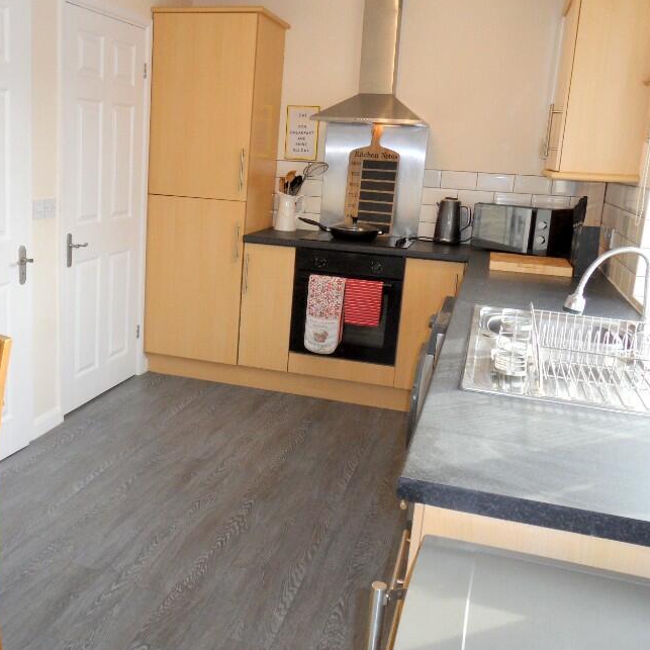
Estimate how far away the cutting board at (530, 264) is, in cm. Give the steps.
Opposite edges: (488, 261), (573, 269)
Real size ≈ 38.1 cm
Apparent size = √((573 - 488)² + (269 - 261)²) = 85 px
Focal length ≈ 720 px
Depth = focal length × real size / apparent size = 720 × 38.1 / 85 = 322.7 cm
